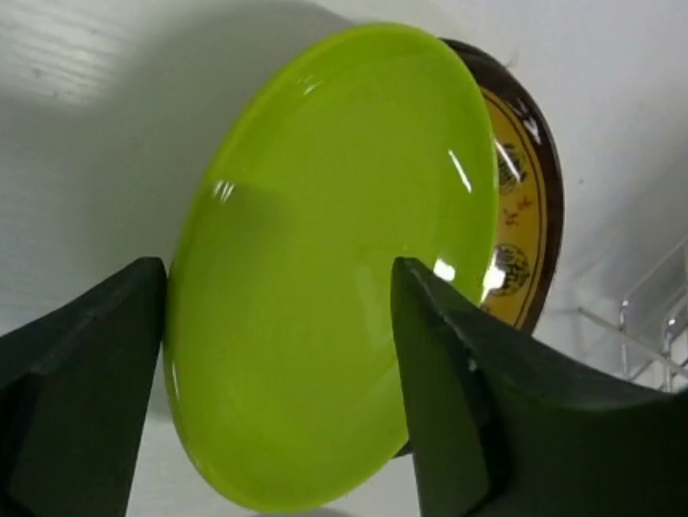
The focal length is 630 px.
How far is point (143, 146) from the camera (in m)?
0.184
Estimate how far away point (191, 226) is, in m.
0.147
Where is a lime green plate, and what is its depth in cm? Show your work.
Pixel: (356, 165)
Opposite edges: (213, 486), (441, 44)
Apparent size = sqrt((441 - 213)^2 + (486 - 44)^2) = 497 px
Actual size ≈ 13.6 cm
Distance from the camera = focal length * actual size / apparent size = 630 * 13.6 / 497 = 17.2 cm
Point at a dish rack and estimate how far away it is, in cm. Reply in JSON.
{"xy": [648, 338], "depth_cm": 38.7}
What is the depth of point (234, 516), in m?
0.240
